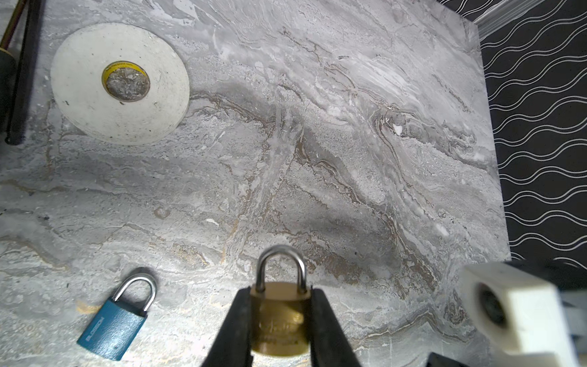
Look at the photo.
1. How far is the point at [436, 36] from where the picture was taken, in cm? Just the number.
48.4
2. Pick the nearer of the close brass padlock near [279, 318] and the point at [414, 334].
close brass padlock near [279, 318]
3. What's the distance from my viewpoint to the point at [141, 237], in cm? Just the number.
21.4
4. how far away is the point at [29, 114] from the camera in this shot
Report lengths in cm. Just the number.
18.7
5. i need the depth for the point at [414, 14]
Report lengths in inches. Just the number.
18.2
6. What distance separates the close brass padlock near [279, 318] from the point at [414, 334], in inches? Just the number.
14.2
